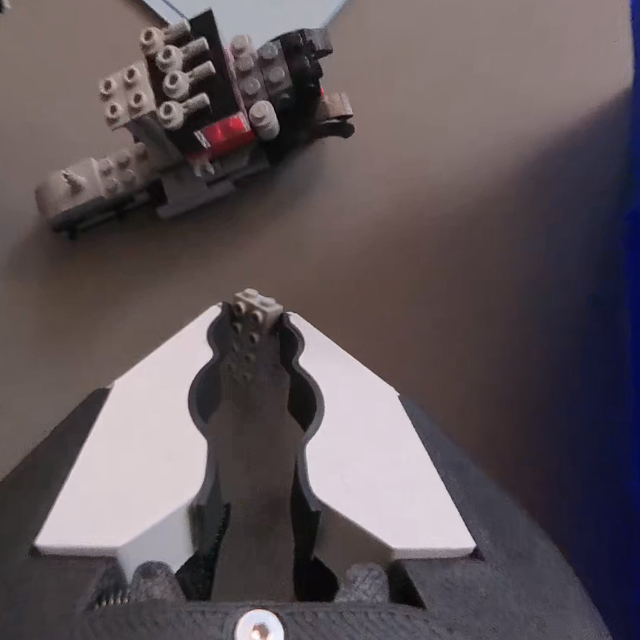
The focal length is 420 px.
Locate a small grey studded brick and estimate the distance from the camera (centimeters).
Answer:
(252, 305), 14.1 centimeters

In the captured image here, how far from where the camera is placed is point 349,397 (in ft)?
0.313

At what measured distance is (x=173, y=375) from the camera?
9.5 centimetres

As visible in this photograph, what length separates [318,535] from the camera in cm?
7.0

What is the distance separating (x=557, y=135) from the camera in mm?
157

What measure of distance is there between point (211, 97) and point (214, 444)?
121 millimetres

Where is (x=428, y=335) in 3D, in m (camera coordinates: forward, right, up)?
(0.154, 0.036, -0.007)

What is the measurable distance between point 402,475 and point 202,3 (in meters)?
0.198

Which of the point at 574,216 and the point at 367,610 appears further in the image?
the point at 574,216

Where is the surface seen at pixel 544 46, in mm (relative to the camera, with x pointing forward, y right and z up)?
(161, 72, 90)

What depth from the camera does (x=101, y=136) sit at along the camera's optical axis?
178 mm

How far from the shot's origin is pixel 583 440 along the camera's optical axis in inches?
5.73

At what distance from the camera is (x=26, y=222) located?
17.8 centimetres

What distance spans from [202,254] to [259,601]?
0.138 meters

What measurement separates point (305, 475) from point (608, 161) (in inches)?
5.76

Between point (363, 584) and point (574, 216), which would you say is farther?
point (574, 216)

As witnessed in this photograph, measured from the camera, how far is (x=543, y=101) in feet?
0.521

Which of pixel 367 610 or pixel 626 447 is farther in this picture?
pixel 626 447
